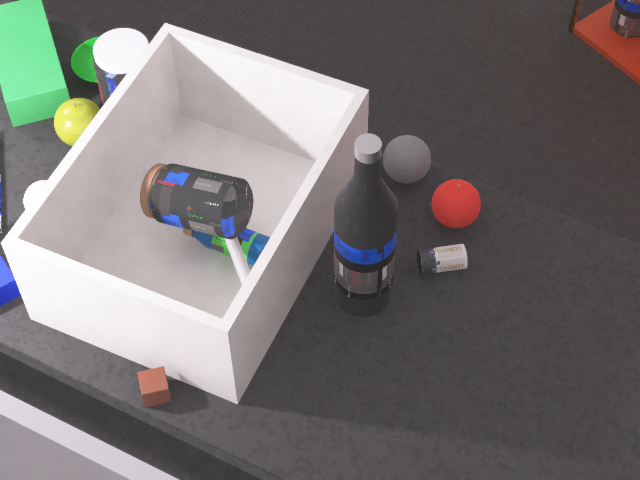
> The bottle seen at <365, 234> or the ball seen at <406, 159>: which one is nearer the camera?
the bottle
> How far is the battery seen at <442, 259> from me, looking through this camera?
The camera is 1.6 meters from the battery seen at <442, 259>.
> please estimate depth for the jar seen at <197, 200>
Somewhere near 1.5 meters.
